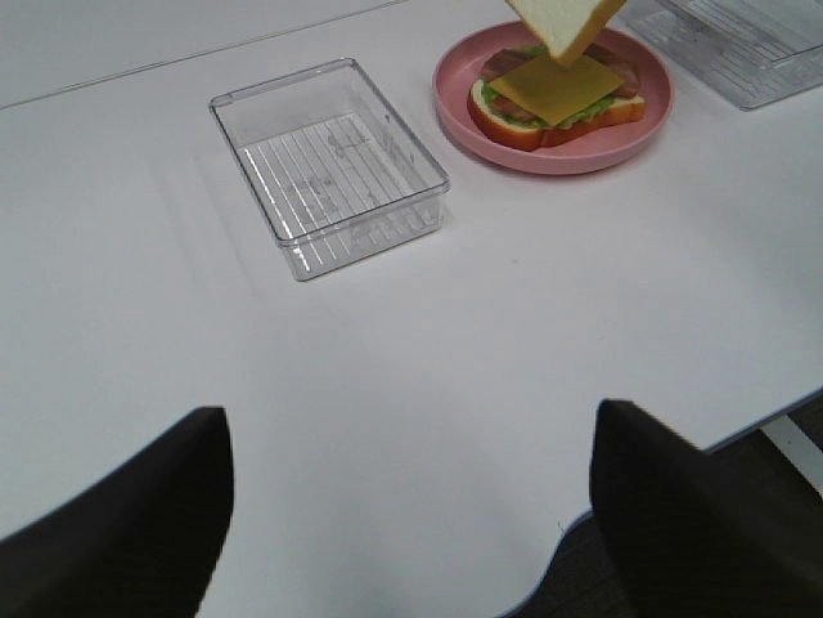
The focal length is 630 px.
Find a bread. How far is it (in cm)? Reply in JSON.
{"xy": [626, 110], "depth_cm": 55.2}
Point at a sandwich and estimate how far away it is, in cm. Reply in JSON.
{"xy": [542, 95], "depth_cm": 54.7}
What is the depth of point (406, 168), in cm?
53.0
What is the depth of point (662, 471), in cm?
9.2
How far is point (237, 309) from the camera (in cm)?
45.2
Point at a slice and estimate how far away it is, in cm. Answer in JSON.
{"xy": [567, 25], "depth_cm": 46.7}
